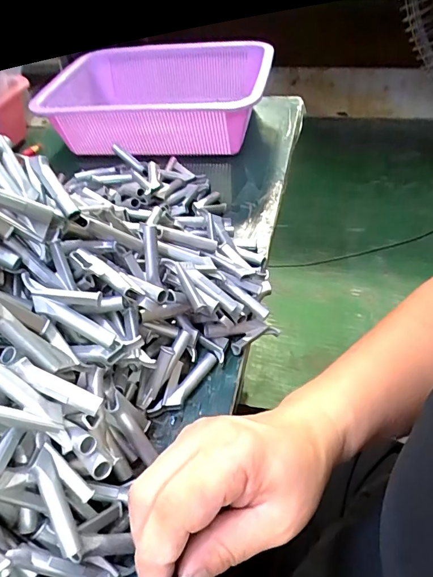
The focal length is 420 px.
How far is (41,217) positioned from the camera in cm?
25.7

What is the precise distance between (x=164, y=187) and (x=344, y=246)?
1.102 metres

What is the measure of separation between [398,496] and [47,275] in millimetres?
222

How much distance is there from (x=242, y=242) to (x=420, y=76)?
77.84 inches

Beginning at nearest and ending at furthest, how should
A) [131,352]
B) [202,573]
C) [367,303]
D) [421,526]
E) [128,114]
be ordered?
1. [421,526]
2. [202,573]
3. [131,352]
4. [128,114]
5. [367,303]

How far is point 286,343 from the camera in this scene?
120.1cm

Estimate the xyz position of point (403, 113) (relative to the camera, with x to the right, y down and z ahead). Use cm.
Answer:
(78.2, -73.3, 176.9)

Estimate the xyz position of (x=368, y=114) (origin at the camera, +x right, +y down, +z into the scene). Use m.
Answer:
(0.679, -0.776, 1.891)

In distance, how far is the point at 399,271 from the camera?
139.0 centimetres

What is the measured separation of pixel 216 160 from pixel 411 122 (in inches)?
62.22

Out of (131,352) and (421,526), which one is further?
(131,352)

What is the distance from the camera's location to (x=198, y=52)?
0.625m

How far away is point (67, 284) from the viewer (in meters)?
0.266

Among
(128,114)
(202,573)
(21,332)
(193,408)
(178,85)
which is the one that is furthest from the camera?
(178,85)

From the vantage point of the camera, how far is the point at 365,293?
51.34 inches

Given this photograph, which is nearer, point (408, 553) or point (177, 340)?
point (408, 553)

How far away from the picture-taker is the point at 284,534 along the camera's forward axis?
197 millimetres

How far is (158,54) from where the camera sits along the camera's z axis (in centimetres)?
63.6

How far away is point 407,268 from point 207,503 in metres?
1.378

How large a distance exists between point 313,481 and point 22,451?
6.08 inches

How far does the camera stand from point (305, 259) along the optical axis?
4.786 ft

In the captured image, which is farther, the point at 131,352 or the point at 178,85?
the point at 178,85

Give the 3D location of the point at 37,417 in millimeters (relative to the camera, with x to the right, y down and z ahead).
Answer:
(-90, 64, 212)
